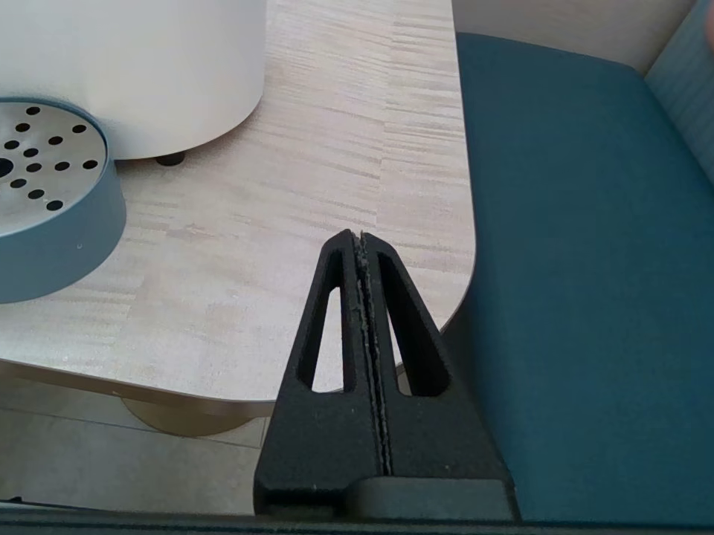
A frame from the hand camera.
Need to know how much deeper the spot at (592, 362) is than the spot at (248, 191). No need to be exact. Spell it out. Answer: Twenty-seven centimetres
Need to know how much deeper the spot at (381, 59) is than the spot at (341, 157). No need to be exact. Spell it out. Answer: Ten centimetres
Need to know how much deeper the spot at (697, 58) is than the spot at (149, 383). No need to be exact. Spell it out. Answer: Seventy-six centimetres
what depth is the spot at (313, 147) at
No need to be exact. Spell it out. Answer: Thirty-six centimetres
